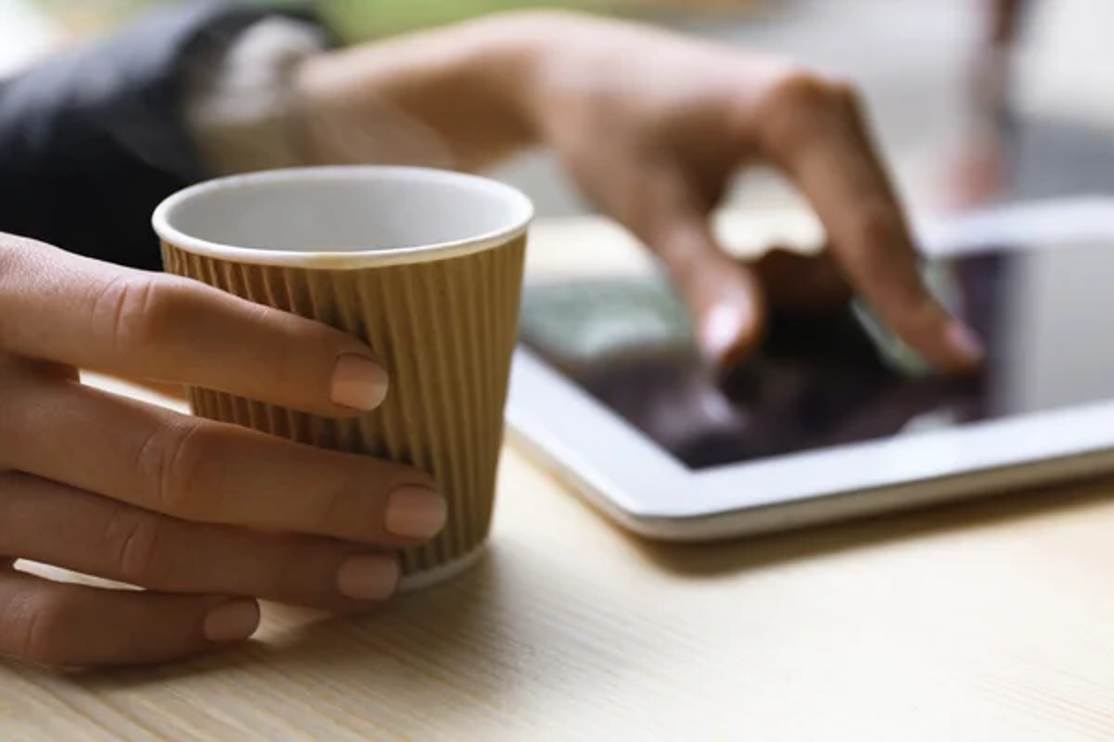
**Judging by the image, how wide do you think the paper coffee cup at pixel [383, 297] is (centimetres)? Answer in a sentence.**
The true width of the paper coffee cup at pixel [383, 297] is 8.0 centimeters.

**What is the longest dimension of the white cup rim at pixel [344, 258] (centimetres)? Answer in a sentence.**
The object referred to as the white cup rim at pixel [344, 258] is roughly 7.9 centimeters long.

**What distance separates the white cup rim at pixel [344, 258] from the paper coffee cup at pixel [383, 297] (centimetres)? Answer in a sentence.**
The 3D distance between the white cup rim at pixel [344, 258] and the paper coffee cup at pixel [383, 297] comes to 1.2 centimeters.

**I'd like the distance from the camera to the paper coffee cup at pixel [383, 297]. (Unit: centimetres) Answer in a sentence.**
The image puts the paper coffee cup at pixel [383, 297] at a depth of 40.2 centimeters.

